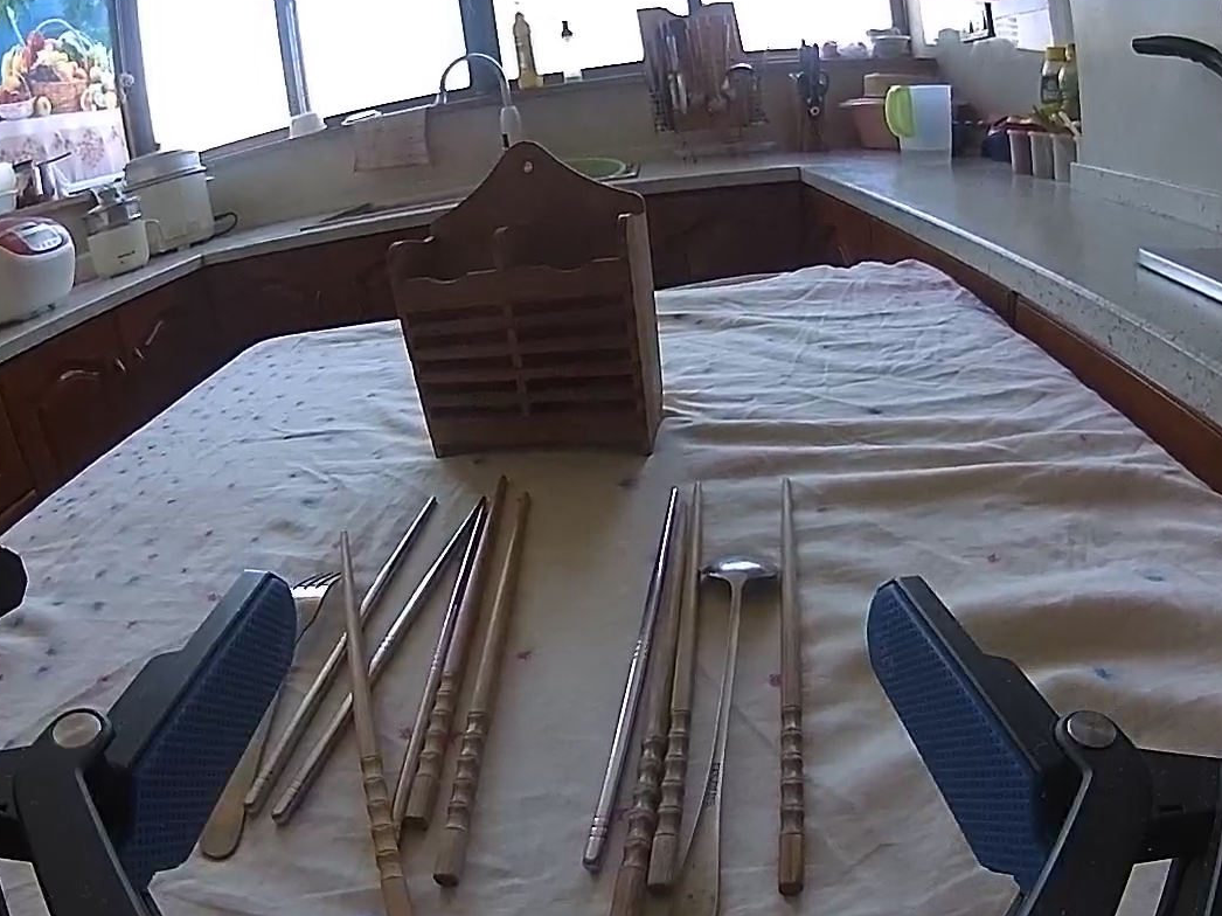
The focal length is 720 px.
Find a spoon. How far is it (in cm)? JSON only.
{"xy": [721, 723], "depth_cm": 21.9}
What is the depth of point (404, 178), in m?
2.027
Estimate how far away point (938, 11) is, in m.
1.661
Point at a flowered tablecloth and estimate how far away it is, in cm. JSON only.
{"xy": [972, 460], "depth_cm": 34.5}
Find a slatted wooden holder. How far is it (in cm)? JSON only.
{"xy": [534, 335], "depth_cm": 41.3}
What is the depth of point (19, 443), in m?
0.991
